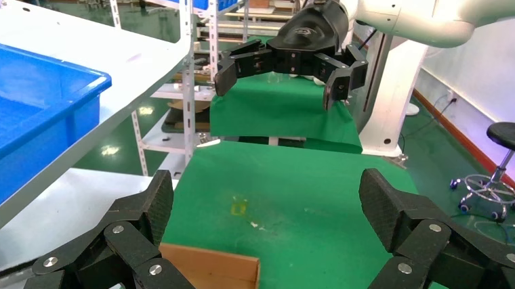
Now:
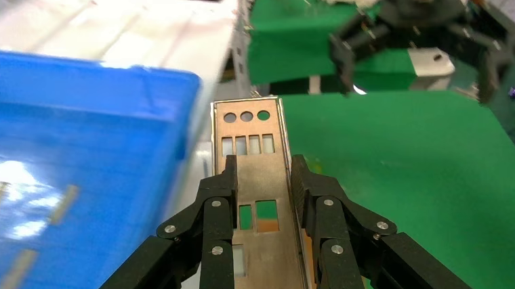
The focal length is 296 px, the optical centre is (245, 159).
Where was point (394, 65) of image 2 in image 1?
[343, 136]
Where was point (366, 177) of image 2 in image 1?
[288, 221]
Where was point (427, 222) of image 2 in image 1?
[337, 270]
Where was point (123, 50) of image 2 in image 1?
hidden
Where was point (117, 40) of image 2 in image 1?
[66, 52]
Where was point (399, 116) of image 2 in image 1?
[331, 172]
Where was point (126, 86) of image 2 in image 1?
[40, 74]
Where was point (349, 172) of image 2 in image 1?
[273, 214]
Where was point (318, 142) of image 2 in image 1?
[251, 184]
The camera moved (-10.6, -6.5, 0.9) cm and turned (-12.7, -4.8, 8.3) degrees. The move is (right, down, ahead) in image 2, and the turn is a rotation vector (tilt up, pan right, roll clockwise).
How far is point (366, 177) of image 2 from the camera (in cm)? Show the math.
Match in image 1: (288, 221)
Lens distortion: small
With the camera's turn undone = (288, 221) rotated by (12.7, 4.8, -8.3) degrees = (316, 147)
Parallax in x = 316 - 366 = -50 px
Pixels from centre = 316 - 245 = 71 px
Depth = (focal length * move right - pixels from centre * move ahead) / parallax = (296 * (-10.6) - 71 * 0.9) / (-50) = (-3137.6 - 63.9) / (-50) = -3201.5 / (-50) = 64.0 cm
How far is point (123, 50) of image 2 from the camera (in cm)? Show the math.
Match in image 1: hidden, so can't triangulate
Depth by eye ≈ 52.6 cm
